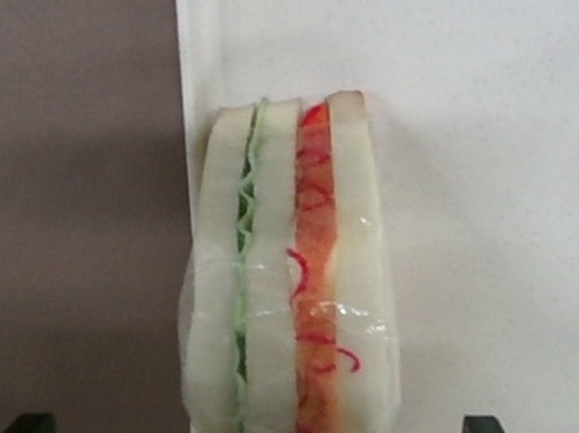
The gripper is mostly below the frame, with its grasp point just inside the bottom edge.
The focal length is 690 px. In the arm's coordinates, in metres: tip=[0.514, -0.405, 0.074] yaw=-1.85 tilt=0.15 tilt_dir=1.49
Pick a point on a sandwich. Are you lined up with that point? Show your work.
Sandwich: pixel (285, 336)
Going straight down, the gripper lands at: (264, 424)
Gap right in the picture ≈ 0.008 m
Gap up in the picture ≈ 0.027 m
Picture right, in the arm's axes = (cos(yaw), sin(yaw)) = (cos(-1.85), sin(-1.85)) = (-0.276, -0.961)
Picture up, in the arm's axes = (-sin(yaw), cos(yaw)) = (0.961, -0.276)
Move = gap right × picture right + gap up × picture up = 0.008 × (-0.276, -0.961) + 0.027 × (0.961, -0.276) = (0.024, -0.015) m
New position = tip + move = (0.514, -0.405) + (0.024, -0.015) = (0.538, -0.420) m
Length of the move = √(0.024² + (-0.015)²) = 0.028 m
Lined up (within 0.02 m)? 0.028 ≥ 0.02, so no
